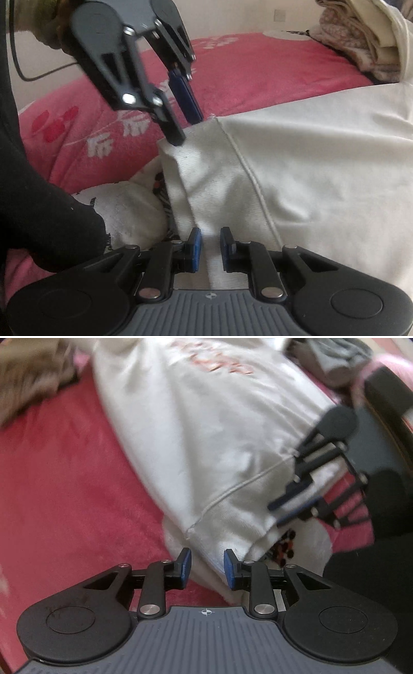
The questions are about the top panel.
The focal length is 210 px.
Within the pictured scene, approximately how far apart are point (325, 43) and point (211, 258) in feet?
1.394

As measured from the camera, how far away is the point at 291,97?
231 mm

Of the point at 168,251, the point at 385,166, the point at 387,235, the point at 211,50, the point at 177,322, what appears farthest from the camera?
the point at 211,50

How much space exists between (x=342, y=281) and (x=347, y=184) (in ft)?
0.482

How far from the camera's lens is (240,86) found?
0.823 ft

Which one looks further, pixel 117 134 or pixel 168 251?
pixel 117 134

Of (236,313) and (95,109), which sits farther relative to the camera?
(95,109)

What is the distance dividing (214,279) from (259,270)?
0.070 metres

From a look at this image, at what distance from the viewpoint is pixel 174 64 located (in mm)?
176

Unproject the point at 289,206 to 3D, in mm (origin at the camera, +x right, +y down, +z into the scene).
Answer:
(63, 29, 148)

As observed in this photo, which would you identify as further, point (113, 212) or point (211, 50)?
point (211, 50)

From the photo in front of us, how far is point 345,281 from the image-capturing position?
5.0 cm

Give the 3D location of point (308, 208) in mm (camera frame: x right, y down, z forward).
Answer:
(82, 32, 151)

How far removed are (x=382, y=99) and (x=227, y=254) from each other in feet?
1.082

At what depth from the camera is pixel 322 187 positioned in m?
0.161

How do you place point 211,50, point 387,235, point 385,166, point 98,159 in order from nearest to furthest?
point 387,235 → point 385,166 → point 98,159 → point 211,50

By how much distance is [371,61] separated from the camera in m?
0.233

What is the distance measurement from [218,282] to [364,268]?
0.121 meters

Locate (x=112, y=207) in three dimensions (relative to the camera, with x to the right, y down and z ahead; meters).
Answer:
(-0.100, 0.041, 0.203)

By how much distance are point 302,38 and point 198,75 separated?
0.263 meters

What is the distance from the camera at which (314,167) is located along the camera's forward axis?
0.168 metres

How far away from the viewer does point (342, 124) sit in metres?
0.199

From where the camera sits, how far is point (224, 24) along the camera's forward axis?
0.903 m
